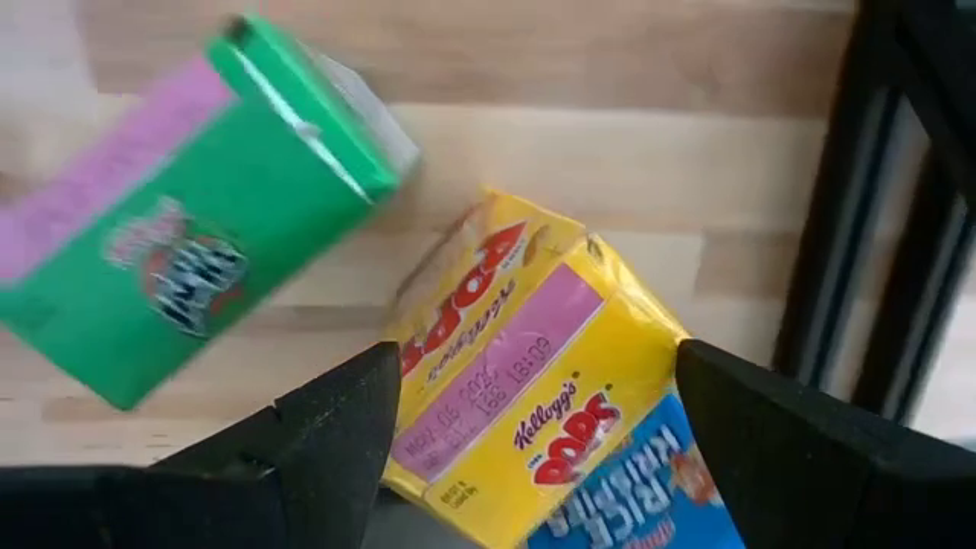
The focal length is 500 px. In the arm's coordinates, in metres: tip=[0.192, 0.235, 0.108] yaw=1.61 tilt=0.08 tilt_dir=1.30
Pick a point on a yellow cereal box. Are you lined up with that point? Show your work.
Yellow cereal box: at (532, 366)
Going straight down, the gripper lands at: (543, 361)
Offset right in the image ~ -0.003 m
Offset up in the image ~ 0.000 m
Image right, in the arm's axes = (cos(yaw), sin(yaw)) = (cos(1.61), sin(1.61)) = (-0.039, 0.999)
Image up, in the arm's axes = (-sin(yaw), cos(yaw)) = (-0.999, -0.039)
Move = offset right * image right + offset up * image up = -0.003 * (-0.039, 0.999) + 0.000 * (-0.999, -0.039) = (0.000, -0.003) m
Target = tip + move = (0.192, 0.235) + (0.000, -0.003) = (0.192, 0.232) m
Distance to move = sqrt(0.000**2 + (-0.003)**2) = 0.003 m
Lined up (within 0.02 m)? 0.003 < 0.02, so yes
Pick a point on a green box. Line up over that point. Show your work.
Green box: at (180, 226)
Going straight down, the gripper lands at: (543, 361)
Offset right in the image ~ -0.066 m
Offset up in the image ~ 0.035 m
Image right, in the arm's axes = (cos(yaw), sin(yaw)) = (cos(1.61), sin(1.61)) = (-0.039, 0.999)
Image up, in the arm's axes = (-sin(yaw), cos(yaw)) = (-0.999, -0.039)
Move = offset right * image right + offset up * image up = -0.066 * (-0.039, 0.999) + 0.035 * (-0.999, -0.039) = (-0.032, -0.067) m
Target = tip + move = (0.192, 0.235) + (-0.032, -0.067) = (0.160, 0.168) m
Distance to move = sqrt((-0.032)**2 + (-0.067)**2) = 0.074 m
Lined up before moving (within 0.02 m)? 0.074 >= 0.02, so no
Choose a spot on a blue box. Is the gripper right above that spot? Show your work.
Blue box: at (633, 496)
Going straight down, the gripper lands at: (543, 361)
Offset right in the image ~ 0.037 m
Offset up in the image ~ -0.070 m
Image right, in the arm's axes = (cos(yaw), sin(yaw)) = (cos(1.61), sin(1.61)) = (-0.039, 0.999)
Image up, in the arm's axes = (-sin(yaw), cos(yaw)) = (-0.999, -0.039)
Move = offset right * image right + offset up * image up = 0.037 * (-0.039, 0.999) + (-0.070) * (-0.999, -0.039) = (0.068, 0.040) m
Target = tip + move = (0.192, 0.235) + (0.068, 0.040) = (0.260, 0.275) m
Distance to move = sqrt(0.068**2 + 0.040**2) = 0.079 m
Lined up (within 0.02 m)? 0.079 >= 0.02, so no
